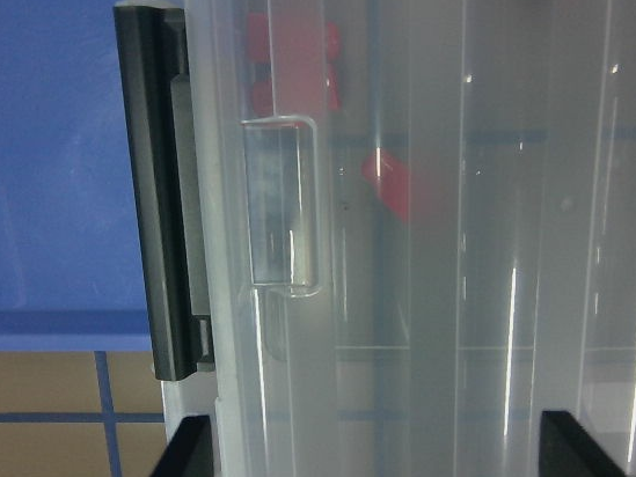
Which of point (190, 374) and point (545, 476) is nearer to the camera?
point (545, 476)

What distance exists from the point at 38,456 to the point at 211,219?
1.237 feet

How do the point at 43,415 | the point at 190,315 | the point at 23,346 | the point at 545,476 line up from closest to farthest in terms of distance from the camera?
1. the point at 545,476
2. the point at 190,315
3. the point at 23,346
4. the point at 43,415

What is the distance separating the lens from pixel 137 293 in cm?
44.4

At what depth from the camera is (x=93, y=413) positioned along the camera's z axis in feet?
1.565

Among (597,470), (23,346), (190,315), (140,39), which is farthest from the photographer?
(23,346)

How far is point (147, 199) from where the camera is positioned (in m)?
0.248

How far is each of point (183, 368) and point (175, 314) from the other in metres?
0.029

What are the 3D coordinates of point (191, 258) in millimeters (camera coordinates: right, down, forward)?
(-61, 10, 261)

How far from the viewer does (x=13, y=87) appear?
1.344ft

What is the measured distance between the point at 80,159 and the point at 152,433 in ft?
0.800

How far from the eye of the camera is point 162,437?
479mm

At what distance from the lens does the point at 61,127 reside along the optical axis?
0.415 meters

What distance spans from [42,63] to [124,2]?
0.213 metres

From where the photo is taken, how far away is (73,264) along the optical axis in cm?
44.2

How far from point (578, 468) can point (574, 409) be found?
0.187 meters

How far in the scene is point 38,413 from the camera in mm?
481

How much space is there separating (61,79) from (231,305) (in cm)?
25.9

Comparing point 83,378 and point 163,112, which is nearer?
point 163,112

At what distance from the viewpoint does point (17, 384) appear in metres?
0.475

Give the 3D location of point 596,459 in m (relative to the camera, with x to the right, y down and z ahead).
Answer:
(0.062, 0.049, 0.118)

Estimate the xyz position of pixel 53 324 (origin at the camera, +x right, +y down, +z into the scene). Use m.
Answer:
(-0.214, 0.070, 0.441)

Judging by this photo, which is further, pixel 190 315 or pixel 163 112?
pixel 190 315
